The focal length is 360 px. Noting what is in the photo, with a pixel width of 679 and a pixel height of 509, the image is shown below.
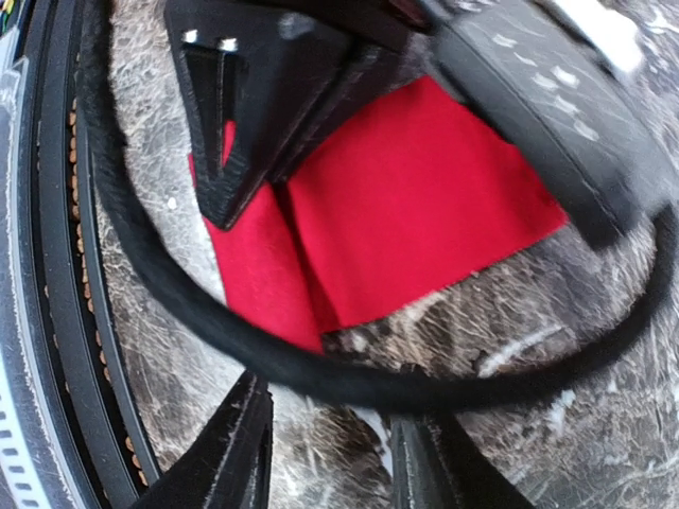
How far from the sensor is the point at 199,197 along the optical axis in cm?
12.4

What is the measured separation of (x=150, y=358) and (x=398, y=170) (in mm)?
126

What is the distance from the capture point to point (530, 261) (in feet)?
0.423

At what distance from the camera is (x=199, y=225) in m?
0.141

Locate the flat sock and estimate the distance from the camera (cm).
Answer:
[424,203], 13.0 cm

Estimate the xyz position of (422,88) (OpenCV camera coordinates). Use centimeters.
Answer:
(3.9, -6.9, 13.7)

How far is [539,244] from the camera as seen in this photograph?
0.130 metres

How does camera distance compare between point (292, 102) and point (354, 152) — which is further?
point (354, 152)

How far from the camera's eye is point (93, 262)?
0.143 metres

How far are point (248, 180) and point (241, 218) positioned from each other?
0.018 metres

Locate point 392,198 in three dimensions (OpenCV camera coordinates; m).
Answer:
(0.023, -0.021, 0.131)

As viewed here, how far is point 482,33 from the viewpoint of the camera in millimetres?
50

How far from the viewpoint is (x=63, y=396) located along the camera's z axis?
0.137 metres

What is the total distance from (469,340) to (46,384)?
0.197 metres

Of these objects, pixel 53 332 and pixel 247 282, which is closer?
pixel 247 282

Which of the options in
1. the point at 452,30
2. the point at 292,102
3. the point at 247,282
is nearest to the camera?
the point at 452,30

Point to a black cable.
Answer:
(319,375)

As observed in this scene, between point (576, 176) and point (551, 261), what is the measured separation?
0.318 feet

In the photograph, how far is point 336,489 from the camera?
0.403ft
